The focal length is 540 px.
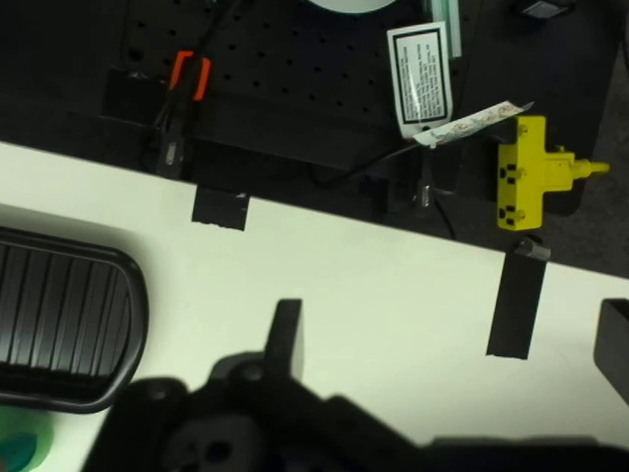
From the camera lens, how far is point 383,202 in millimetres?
574

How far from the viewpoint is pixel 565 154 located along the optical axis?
51.3cm

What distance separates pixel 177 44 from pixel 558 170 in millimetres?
372

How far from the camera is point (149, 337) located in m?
0.52

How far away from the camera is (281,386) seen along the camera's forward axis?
0.11m

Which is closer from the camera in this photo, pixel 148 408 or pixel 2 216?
pixel 148 408

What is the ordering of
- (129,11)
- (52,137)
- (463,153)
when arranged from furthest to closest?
1. (52,137)
2. (463,153)
3. (129,11)

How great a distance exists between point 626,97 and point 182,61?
133.7cm

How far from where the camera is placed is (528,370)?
584 mm

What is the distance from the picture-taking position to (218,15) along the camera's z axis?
0.49m

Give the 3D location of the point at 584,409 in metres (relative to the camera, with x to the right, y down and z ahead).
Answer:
(0.306, 0.196, 0.599)

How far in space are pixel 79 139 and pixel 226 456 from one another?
3.990ft

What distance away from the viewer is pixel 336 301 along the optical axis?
0.55 metres

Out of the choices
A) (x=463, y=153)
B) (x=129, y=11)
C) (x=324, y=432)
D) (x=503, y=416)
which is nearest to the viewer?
(x=324, y=432)

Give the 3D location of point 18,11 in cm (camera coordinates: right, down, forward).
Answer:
(-24.8, -18.8, 47.6)

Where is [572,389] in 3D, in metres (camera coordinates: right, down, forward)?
(0.290, 0.173, 0.594)

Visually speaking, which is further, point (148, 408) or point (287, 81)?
point (287, 81)

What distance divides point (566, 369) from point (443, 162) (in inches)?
10.83

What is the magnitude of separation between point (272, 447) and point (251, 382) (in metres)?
0.01

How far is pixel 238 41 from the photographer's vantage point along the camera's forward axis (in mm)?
501

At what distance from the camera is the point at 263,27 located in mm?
502

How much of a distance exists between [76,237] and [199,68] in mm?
189

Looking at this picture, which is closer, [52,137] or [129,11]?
[129,11]
